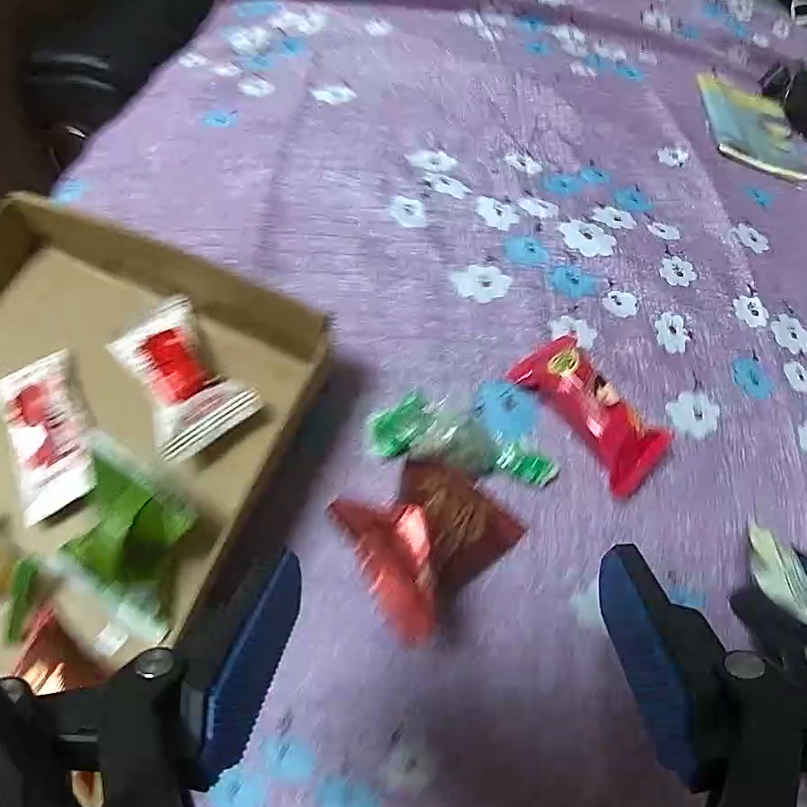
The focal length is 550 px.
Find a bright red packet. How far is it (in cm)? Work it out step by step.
Location: (589, 413)
Edge pixels: (537, 349), (651, 475)
Span in the image = √((651 - 537)² + (475 - 349)²) = 170 px
True span ≈ 7.0 cm
Distance = focal length × true span / span in the image = 550 × 7.0 / 170 = 22.6 cm
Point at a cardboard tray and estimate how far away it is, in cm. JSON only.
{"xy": [275, 453], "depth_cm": 17.8}
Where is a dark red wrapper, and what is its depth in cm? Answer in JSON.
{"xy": [442, 542], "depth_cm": 17.0}
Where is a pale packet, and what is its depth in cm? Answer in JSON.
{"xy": [773, 565], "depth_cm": 18.9}
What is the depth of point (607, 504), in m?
0.21
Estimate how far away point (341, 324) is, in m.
0.23
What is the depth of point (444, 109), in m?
0.31
